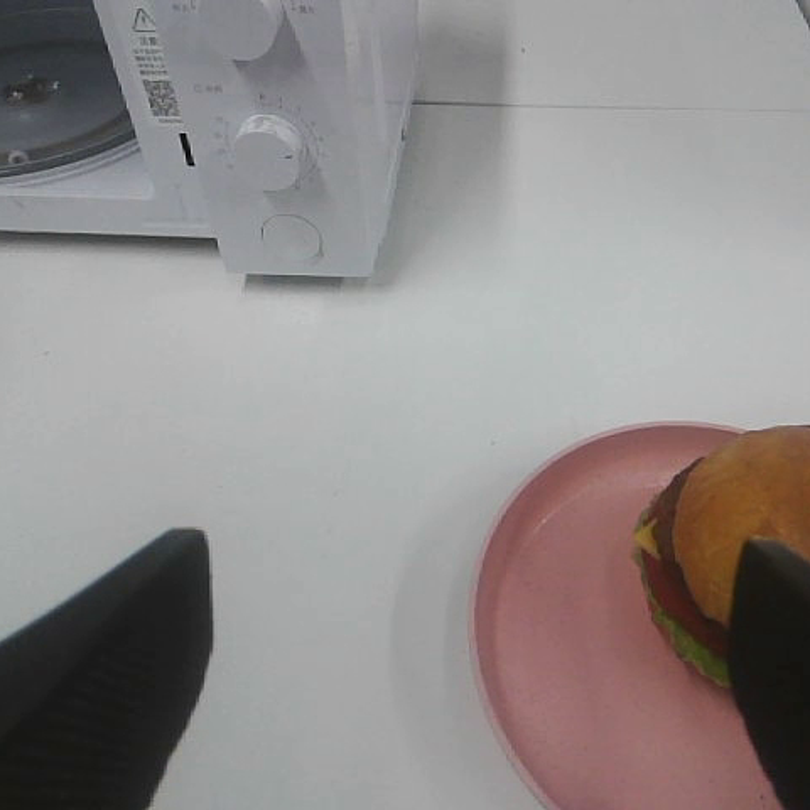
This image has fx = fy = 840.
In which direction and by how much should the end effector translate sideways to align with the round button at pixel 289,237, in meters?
Roughly 0.105 meters to the left for the round button at pixel 289,237.
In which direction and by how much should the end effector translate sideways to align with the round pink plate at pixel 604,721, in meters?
Roughly 0.052 meters to the right for the round pink plate at pixel 604,721.
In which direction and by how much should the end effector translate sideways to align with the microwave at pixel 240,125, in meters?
Roughly 0.118 meters to the left for the microwave at pixel 240,125.
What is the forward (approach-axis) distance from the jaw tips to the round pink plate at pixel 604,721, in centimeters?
About 16.0 centimeters.
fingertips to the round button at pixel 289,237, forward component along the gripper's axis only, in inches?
About 15.6 inches.
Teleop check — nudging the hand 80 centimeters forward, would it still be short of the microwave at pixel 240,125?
no
